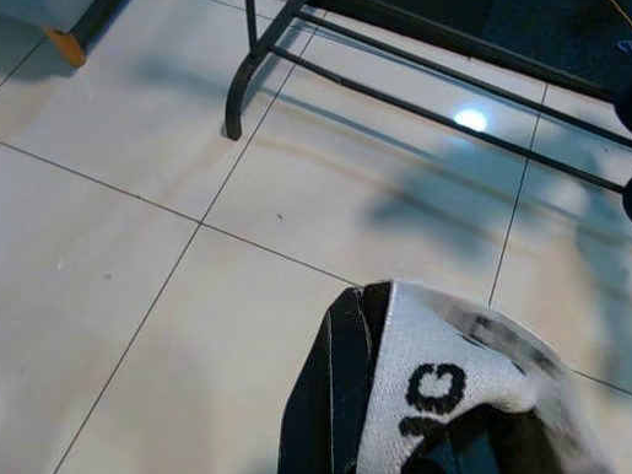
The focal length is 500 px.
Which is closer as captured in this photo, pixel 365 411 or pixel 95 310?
pixel 365 411

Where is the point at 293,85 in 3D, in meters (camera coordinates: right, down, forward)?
(-0.049, -0.334, 1.089)

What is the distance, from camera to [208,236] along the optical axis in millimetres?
924

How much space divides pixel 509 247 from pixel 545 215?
109mm

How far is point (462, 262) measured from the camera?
91.8 centimetres

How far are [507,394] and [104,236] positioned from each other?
3.092 feet

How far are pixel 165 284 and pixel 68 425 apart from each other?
0.264 metres

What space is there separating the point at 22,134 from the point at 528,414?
3.762 ft

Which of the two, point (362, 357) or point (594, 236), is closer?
point (362, 357)

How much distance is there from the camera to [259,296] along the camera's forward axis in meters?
0.879

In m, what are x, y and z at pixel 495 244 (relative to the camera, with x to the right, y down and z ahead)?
(0.341, 0.014, 0.937)

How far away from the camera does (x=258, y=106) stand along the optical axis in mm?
1061

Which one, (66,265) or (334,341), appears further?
(66,265)

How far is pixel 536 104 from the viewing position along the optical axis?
1053 mm

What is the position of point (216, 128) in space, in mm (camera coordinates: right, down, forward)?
(-206, -226, 1031)

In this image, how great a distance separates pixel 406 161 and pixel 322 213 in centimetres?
21.3

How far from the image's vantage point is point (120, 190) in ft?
3.139

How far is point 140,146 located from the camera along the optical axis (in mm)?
1003

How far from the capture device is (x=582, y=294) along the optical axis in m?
0.904

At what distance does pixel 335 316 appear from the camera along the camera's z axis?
8.5 centimetres

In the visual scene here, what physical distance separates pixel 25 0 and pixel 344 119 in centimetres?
62.7
